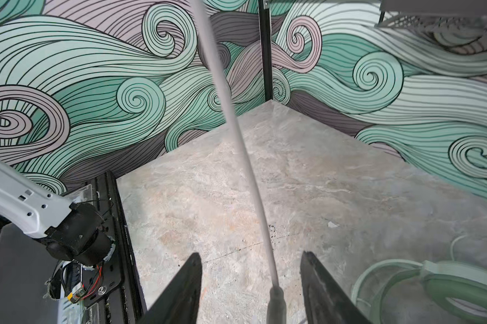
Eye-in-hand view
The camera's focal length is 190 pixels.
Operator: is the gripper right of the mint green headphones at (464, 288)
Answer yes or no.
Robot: No.
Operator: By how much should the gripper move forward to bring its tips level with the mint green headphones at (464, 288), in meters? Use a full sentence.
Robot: Measured along the approach axis, the fingertips are short of the mint green headphones at (464, 288) by 0.091 meters.
